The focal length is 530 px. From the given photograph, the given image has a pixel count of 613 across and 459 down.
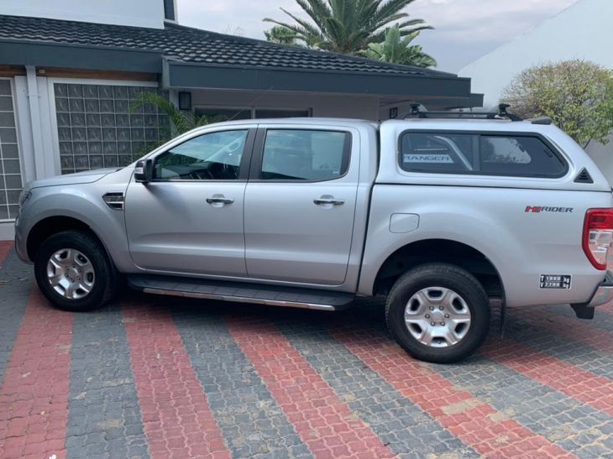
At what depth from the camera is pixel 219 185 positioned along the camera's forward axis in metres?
4.73

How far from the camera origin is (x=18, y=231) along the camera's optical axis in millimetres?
5336

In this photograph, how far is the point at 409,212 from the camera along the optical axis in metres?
4.16

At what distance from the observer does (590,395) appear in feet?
12.2

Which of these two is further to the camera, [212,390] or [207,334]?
[207,334]

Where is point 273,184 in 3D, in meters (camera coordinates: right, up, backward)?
(-0.29, 0.39, -4.59)

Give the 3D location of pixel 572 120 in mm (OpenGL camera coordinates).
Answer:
(5949, 2443, -11808)

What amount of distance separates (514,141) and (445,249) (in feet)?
3.32

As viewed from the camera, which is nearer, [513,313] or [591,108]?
[513,313]

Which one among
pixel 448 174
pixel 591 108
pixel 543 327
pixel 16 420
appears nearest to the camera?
pixel 16 420

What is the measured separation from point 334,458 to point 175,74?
6.96 meters

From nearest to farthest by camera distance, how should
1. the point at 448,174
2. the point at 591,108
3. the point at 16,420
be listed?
1. the point at 16,420
2. the point at 448,174
3. the point at 591,108

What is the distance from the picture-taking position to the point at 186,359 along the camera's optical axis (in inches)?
168

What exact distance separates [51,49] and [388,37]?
47.0 feet

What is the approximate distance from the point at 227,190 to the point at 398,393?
223 centimetres

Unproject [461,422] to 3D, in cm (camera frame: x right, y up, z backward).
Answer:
(99, -124, -336)

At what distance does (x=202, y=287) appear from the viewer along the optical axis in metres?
4.85

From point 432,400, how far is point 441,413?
0.55ft

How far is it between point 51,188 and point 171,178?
4.22ft

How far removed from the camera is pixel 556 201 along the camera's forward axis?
3886 mm

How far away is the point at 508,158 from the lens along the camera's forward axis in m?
4.16

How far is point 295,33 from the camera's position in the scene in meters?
22.0
